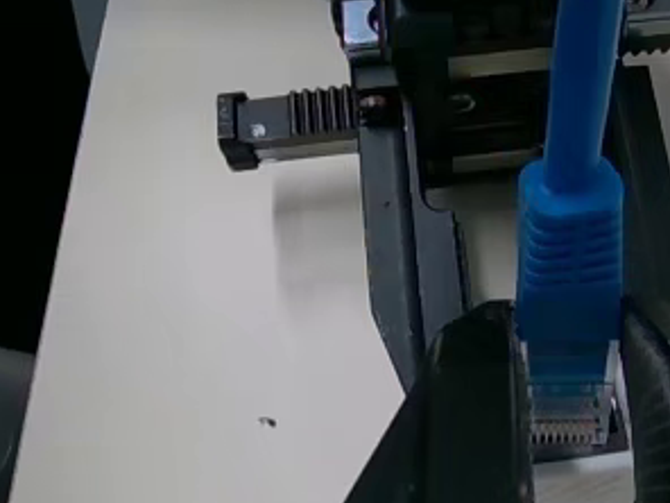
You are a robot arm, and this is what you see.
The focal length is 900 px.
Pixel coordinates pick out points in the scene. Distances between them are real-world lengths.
Length of the straight line joining the point at column 648, row 254 and the point at column 413, row 442? A rough figure will do. Reply in plain English.
Answer: The distance separating the point at column 648, row 254 and the point at column 413, row 442 is roughly 8 cm.
Using depth, how far is the point at column 166, row 229 from the point at column 483, row 53? A rough figure will do. Reply in plain English.
Answer: distance from the point at column 166, row 229 to the point at column 483, row 53 is roughly 9 cm
Please report the distance between the lens and the point at column 648, row 254. A rough figure will do. Reply in plain English.
Answer: The camera sees the point at column 648, row 254 at a depth of 13 cm.
